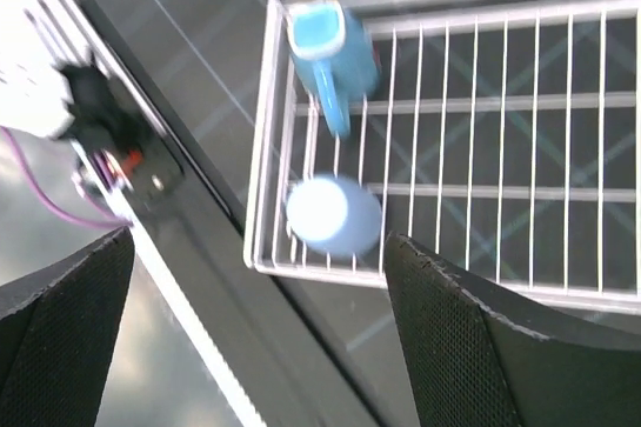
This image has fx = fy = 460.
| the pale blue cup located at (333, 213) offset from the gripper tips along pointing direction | 133 millimeters |
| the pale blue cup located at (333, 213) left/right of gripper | right |
